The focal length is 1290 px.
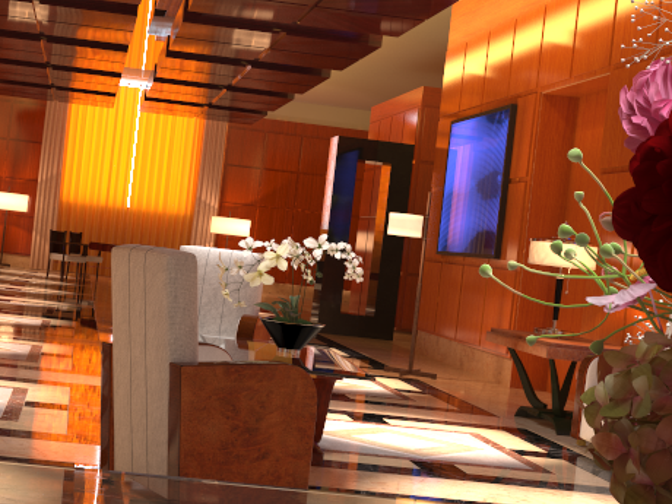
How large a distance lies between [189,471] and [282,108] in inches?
937

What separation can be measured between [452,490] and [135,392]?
1850 millimetres

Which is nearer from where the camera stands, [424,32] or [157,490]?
[157,490]

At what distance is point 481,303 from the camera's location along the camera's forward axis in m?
12.7

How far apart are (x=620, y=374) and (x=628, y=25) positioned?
31.3 feet

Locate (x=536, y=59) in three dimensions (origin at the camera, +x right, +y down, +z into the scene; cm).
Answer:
(179, -174, 1191)

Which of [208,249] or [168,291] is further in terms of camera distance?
[208,249]

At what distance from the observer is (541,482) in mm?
6556

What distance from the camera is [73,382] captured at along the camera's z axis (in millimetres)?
8255

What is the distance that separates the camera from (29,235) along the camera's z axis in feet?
88.3

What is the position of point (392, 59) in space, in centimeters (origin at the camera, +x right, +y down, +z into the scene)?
(87, -306, 2071)

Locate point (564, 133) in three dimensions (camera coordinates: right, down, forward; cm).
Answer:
(202, -106, 1184)

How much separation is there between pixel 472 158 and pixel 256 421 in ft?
29.5

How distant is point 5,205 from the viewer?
25.7 m

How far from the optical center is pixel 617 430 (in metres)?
0.80

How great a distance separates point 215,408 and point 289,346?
1991mm

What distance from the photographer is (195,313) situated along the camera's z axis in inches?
180

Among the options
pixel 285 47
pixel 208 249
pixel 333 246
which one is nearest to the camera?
pixel 333 246

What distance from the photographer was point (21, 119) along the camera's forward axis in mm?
26829

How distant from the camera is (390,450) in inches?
275

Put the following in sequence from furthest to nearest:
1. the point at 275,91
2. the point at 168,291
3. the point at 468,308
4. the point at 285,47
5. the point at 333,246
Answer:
1. the point at 275,91
2. the point at 285,47
3. the point at 468,308
4. the point at 333,246
5. the point at 168,291

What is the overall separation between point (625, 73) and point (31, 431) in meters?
5.69

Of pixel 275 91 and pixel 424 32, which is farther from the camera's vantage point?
pixel 275 91
